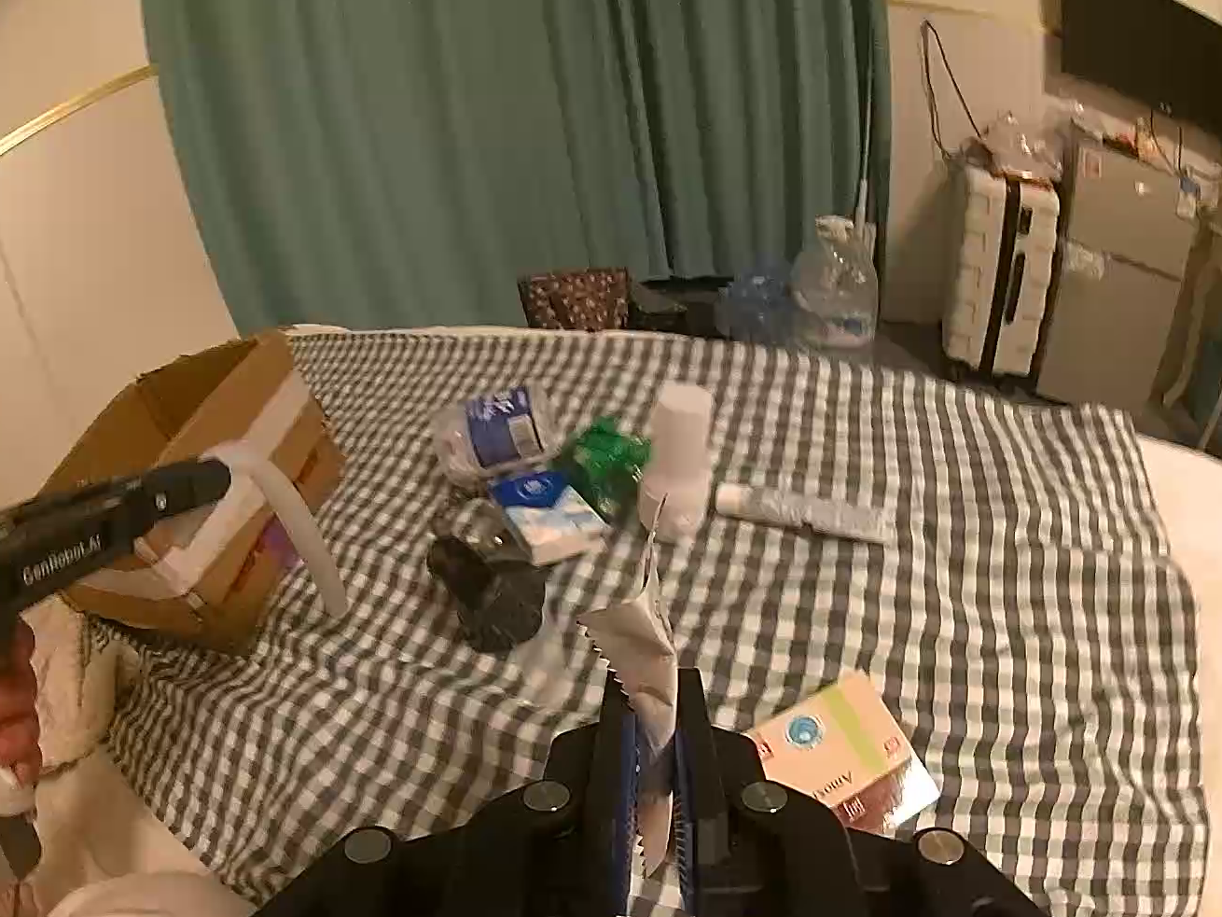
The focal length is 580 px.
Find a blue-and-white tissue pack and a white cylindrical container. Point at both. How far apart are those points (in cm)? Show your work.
Blue-and-white tissue pack: at (549, 511), depth ≈ 36.1 cm
White cylindrical container: at (680, 460), depth ≈ 32.6 cm
Difference in the image plane ≈ 8.5 cm
Depth difference = 36.1 - 32.6 = 3.5 cm
Total distance = √(difference in the image plane² + depth difference²) = √(8.5² + 3.5²) = 9.2 cm
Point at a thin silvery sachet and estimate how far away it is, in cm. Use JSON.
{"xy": [638, 646], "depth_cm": 9.8}
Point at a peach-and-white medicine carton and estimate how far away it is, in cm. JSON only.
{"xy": [848, 749], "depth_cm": 22.5}
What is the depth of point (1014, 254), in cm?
114.4
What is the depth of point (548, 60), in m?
1.267
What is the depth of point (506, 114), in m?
1.232
